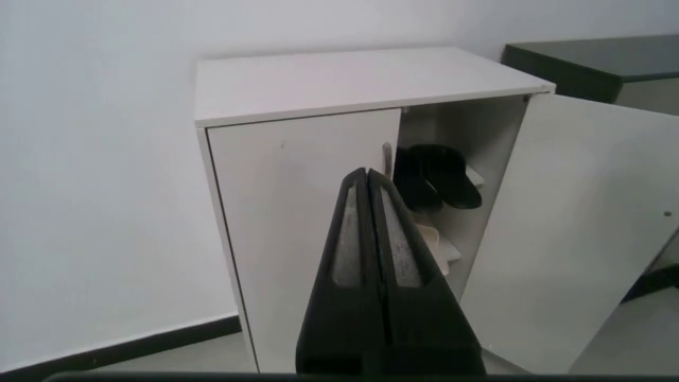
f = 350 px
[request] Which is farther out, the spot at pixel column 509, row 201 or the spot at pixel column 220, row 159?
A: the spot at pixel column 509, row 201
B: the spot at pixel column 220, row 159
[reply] A
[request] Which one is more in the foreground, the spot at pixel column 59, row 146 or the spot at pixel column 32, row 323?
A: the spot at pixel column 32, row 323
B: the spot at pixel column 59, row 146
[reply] B
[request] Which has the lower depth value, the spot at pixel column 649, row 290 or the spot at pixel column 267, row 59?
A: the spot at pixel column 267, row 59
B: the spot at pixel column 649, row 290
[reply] A
